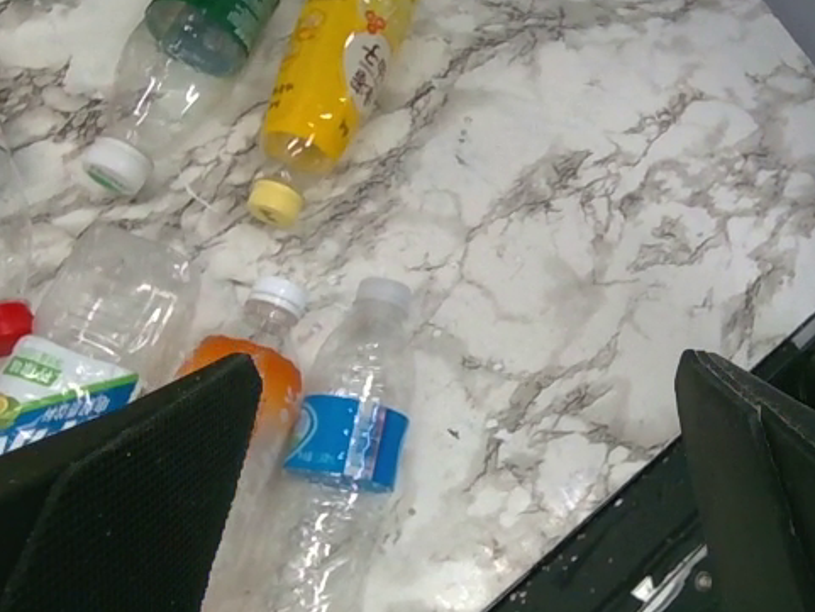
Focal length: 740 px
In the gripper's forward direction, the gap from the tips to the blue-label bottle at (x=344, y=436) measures nine centimetres.
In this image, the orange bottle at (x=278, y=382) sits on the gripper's left.
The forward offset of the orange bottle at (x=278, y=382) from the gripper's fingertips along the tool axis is twelve centimetres.
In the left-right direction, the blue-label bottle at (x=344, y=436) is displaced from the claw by seven centimetres to the left.
